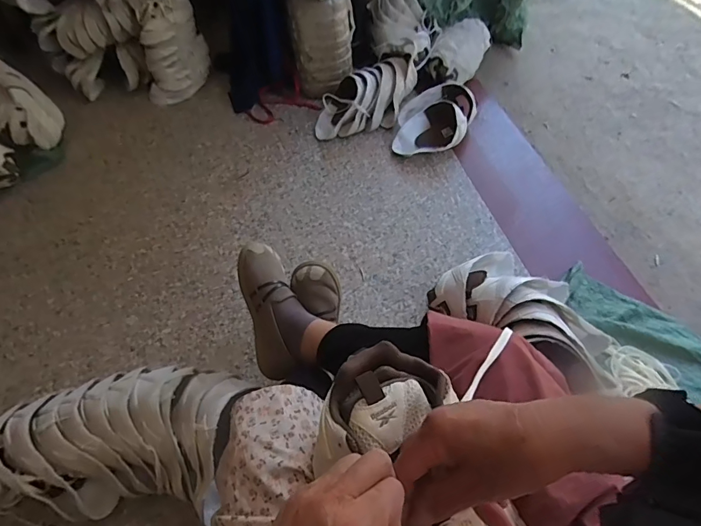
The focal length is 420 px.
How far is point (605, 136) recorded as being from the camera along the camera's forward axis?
4.343 feet

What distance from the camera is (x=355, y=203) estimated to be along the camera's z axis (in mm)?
1111

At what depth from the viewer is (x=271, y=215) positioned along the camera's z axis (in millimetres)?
1097

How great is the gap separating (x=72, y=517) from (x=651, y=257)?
1.294 m

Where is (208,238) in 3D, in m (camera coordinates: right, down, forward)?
(-0.359, -0.062, 1.059)

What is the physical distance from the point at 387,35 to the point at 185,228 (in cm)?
95.6

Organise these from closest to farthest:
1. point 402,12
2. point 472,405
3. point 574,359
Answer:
1. point 472,405
2. point 574,359
3. point 402,12

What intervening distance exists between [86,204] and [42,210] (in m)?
0.129

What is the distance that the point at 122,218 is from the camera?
1121mm

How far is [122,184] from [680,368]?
1.409 meters

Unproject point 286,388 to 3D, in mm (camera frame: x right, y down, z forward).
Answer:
(-64, 125, 419)

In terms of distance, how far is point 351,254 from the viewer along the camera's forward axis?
101.1cm

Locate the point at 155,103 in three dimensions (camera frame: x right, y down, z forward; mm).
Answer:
(-669, -547, 1440)

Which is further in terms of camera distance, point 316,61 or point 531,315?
point 316,61

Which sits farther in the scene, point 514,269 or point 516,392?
point 514,269

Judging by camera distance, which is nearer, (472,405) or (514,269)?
(472,405)

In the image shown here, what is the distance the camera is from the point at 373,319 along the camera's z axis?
2.978ft

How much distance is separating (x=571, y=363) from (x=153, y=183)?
1127 millimetres

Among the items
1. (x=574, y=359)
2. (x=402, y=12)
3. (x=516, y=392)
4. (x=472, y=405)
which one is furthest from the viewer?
(x=402, y=12)

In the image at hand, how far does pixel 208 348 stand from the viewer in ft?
2.903

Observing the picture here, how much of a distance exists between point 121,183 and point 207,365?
2.161ft

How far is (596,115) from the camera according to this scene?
1413 mm

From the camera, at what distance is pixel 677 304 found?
0.921m
